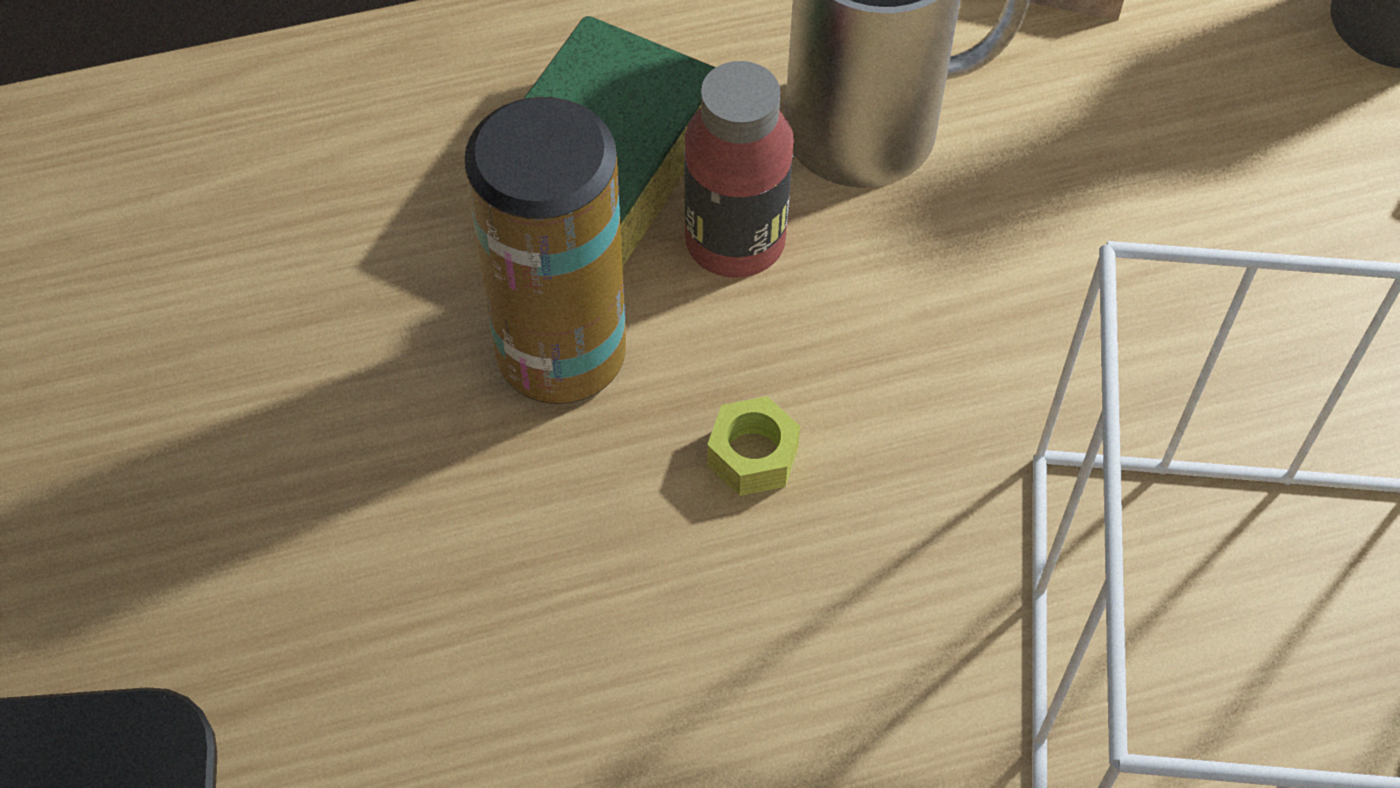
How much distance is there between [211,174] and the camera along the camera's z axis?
0.831 m

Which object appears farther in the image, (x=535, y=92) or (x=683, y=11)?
(x=683, y=11)

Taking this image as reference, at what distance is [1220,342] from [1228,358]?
0.381 ft

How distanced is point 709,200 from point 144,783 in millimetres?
304

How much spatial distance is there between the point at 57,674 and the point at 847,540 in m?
0.299

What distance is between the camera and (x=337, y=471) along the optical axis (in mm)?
757

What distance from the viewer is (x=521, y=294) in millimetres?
704

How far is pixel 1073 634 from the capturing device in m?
0.724

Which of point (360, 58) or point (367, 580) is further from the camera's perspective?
point (360, 58)

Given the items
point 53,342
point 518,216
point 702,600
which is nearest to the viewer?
point 518,216

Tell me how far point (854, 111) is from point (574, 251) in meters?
0.163

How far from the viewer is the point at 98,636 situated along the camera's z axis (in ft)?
2.366

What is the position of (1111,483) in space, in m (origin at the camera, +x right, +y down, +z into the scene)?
(0.126, 0.027, 0.589)

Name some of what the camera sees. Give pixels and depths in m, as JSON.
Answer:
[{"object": "nut", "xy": [753, 422], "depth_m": 0.760}]

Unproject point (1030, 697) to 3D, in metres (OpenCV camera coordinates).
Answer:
(0.122, 0.112, 0.711)

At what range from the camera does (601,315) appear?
0.728 m

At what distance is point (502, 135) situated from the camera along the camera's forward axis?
2.210 feet

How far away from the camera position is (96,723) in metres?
0.693
